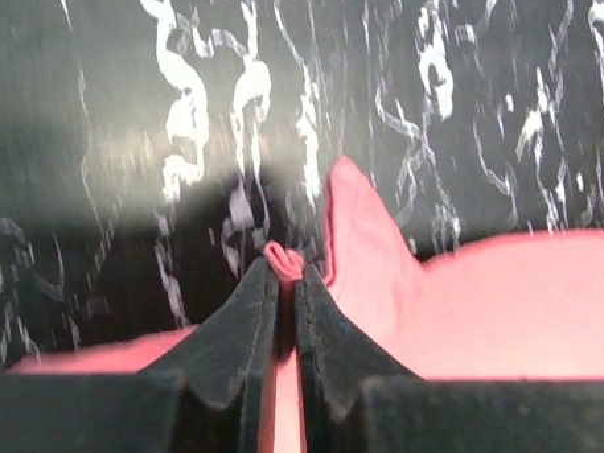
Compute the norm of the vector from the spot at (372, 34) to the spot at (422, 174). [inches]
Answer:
Estimated: 3.8 in.
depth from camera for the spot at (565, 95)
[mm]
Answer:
Depth: 422 mm.
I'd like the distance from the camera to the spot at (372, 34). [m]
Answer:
It's roughly 0.357 m from the lens.
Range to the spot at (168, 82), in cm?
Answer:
The spot at (168, 82) sits about 31.2 cm away.
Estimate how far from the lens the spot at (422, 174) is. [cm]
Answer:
Estimated at 38.1 cm.
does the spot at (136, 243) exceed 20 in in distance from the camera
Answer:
No.
